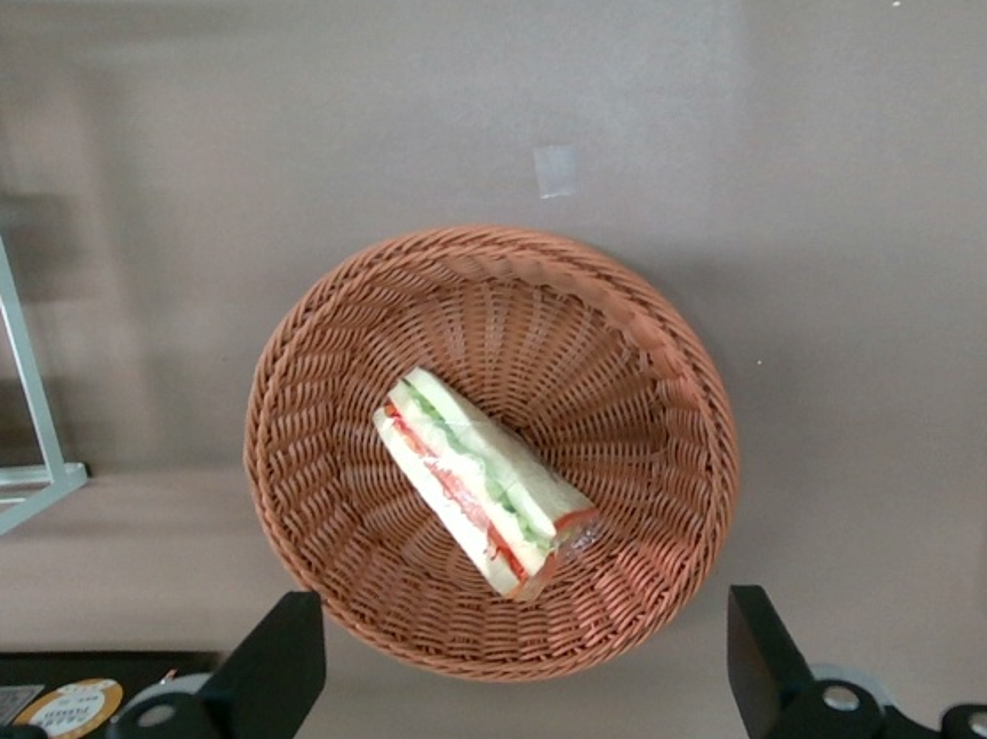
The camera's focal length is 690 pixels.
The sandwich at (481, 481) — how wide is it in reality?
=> roughly 64 millimetres
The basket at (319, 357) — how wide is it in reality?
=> roughly 292 millimetres
